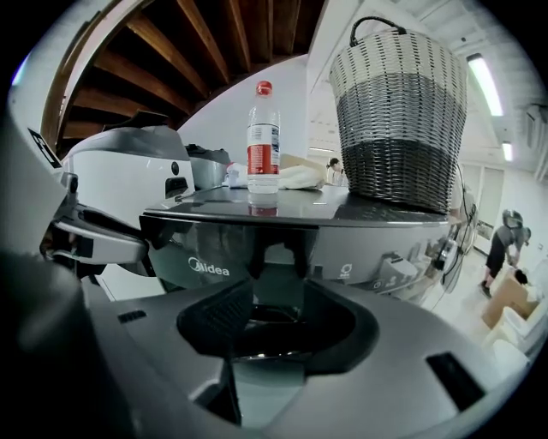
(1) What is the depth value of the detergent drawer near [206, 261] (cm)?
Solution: 11.5
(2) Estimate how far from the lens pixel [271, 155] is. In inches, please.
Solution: 8.6
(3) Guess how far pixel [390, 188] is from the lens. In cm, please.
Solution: 22.0
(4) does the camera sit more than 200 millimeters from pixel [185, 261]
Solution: No
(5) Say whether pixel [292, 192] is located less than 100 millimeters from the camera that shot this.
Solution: No
